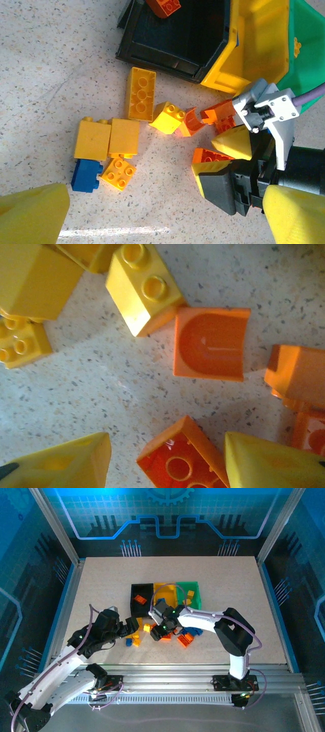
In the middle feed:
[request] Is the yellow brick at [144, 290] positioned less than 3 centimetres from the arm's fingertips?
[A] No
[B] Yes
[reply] [A]
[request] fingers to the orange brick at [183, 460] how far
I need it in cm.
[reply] 1.5 centimetres
